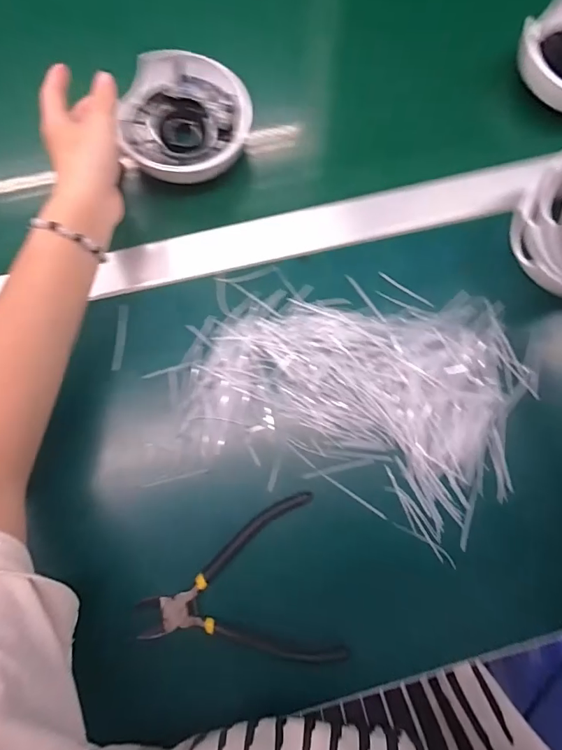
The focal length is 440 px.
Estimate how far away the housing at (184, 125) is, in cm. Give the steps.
Edges: (116, 116), (252, 116)
Real size across the line of sight ~ 12.0 cm
Apparent size = 252 - 116 = 136 px
Depth = focal length * real size / apparent size = 440 * 12.0 / 136 = 38.8 cm
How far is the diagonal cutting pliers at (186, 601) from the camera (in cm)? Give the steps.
Edges: (139, 638), (312, 494)
Real size across the line of sight ~ 16.7 cm
Apparent size = sqrt((312 - 139)**2 + (638 - 494)**2) = 225 px
Depth = focal length * real size / apparent size = 440 * 16.7 / 225 = 32.7 cm
